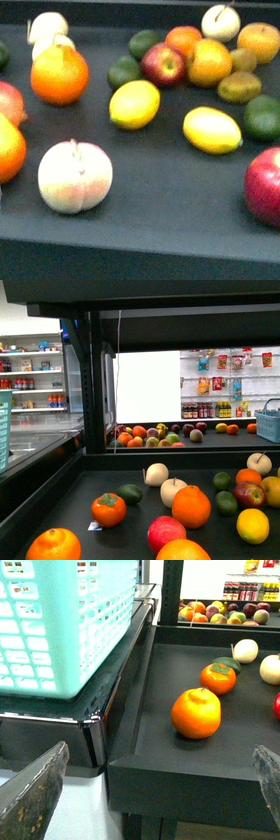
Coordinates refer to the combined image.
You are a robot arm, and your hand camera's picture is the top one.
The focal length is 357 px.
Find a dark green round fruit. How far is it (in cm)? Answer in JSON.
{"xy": [265, 117], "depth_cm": 50.4}
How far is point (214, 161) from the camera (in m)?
0.474
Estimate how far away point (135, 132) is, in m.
0.540
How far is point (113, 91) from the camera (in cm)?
65.4
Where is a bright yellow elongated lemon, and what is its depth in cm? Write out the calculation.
Location: (212, 130)
Opposite edges: (185, 117), (241, 145)
Apparent span = sqrt((241 - 185)**2 + (145 - 117)**2) = 63 px
Actual span ~ 8.5 cm
Depth = focal length * actual span / apparent span = 357 * 8.5 / 63 = 48.2 cm
